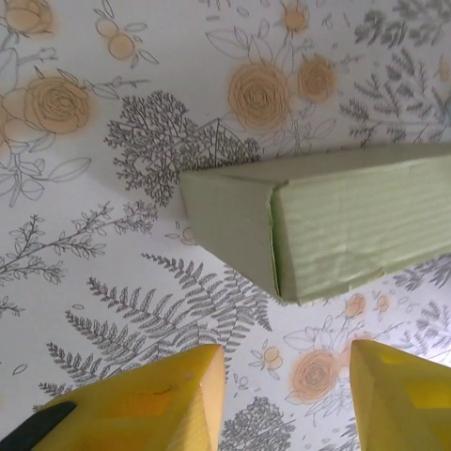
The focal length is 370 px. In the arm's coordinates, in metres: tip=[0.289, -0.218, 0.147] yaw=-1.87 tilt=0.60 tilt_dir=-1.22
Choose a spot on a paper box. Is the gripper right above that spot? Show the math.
Paper box: pixel (312, 225)
Going straight down, the gripper lands at: (176, 268)
Offset right in the picture ~ 0.024 m
Offset up in the picture ~ 0.031 m
Picture right, in the arm's axes = (cos(yaw), sin(yaw)) = (cos(-1.87), sin(-1.87)) = (-0.295, -0.956)
Picture up, in the arm's axes = (-sin(yaw), cos(yaw)) = (0.956, -0.295)
Move = offset right * picture right + offset up * picture up = 0.024 * (-0.295, -0.956) + 0.031 * (0.956, -0.295) = (0.023, -0.032) m
Target = tip + move = (0.289, -0.218) + (0.023, -0.032) = (0.312, -0.250) m
Length of the move = sqrt(0.023**2 + (-0.032)**2) = 0.039 m
Lined up (within 0.02 m)? 0.039 >= 0.02, so no
